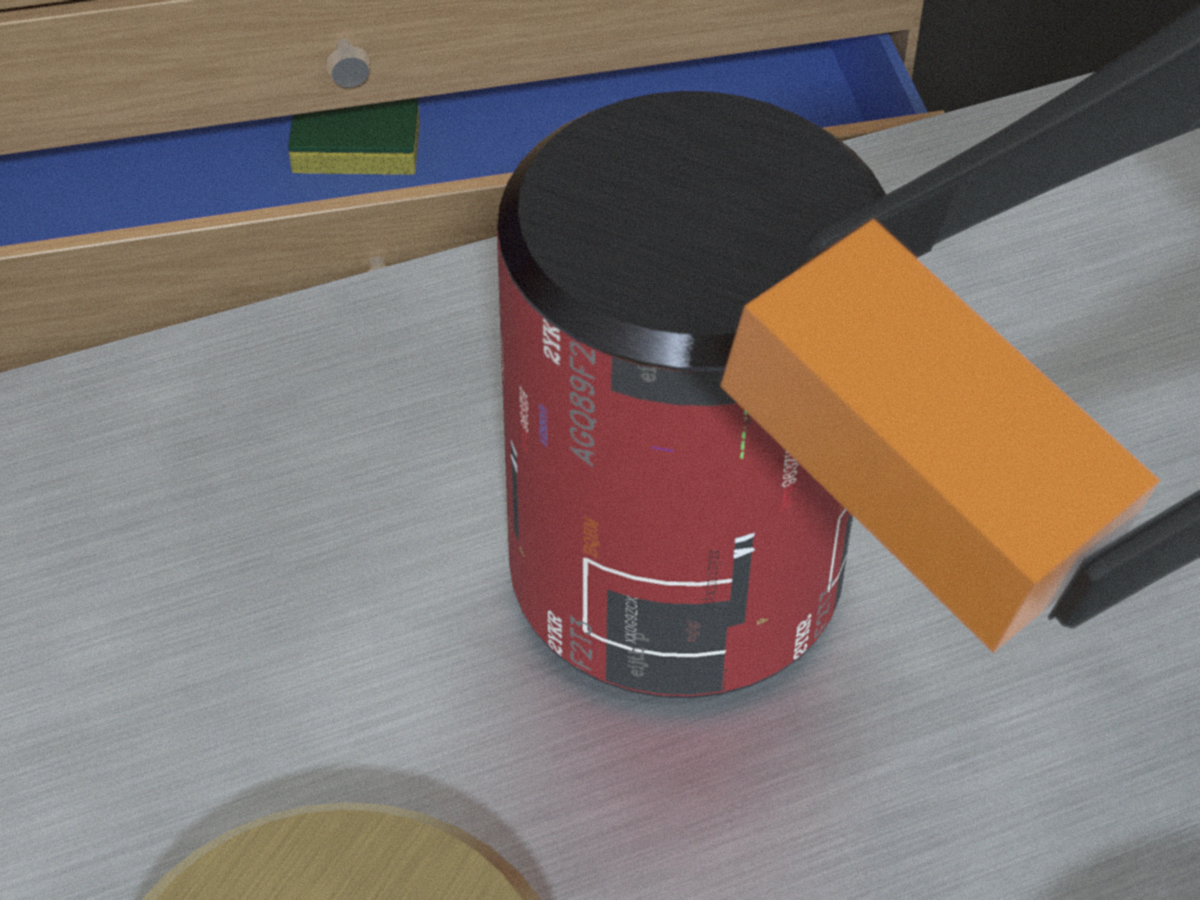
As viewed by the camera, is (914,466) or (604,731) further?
(604,731)

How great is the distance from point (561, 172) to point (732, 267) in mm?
40

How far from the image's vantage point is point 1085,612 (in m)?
0.287

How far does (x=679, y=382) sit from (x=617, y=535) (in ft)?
0.157

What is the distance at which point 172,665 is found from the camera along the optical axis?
1.519ft

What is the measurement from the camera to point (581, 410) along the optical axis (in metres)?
0.395

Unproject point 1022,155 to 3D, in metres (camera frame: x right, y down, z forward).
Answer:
(0.062, -0.043, 0.318)

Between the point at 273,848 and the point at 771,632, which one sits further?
the point at 771,632

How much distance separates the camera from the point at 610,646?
44.5cm

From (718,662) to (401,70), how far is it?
3.353ft

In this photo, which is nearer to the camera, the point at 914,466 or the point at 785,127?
the point at 914,466

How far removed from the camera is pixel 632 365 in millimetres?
379

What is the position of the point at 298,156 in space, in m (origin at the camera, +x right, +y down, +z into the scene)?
(-0.214, -0.209, 1.532)

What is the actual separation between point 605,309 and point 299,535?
0.134 m

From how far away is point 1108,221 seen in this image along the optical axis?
556mm

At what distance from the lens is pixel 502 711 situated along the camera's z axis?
0.456 meters

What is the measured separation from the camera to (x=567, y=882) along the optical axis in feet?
1.409
